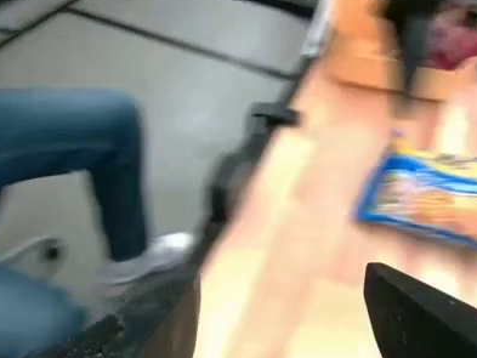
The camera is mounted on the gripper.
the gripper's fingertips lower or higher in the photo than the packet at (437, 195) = Lower
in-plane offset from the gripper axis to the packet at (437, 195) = Right 17cm; down 6cm
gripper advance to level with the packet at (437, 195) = 26cm
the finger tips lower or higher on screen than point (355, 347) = Higher
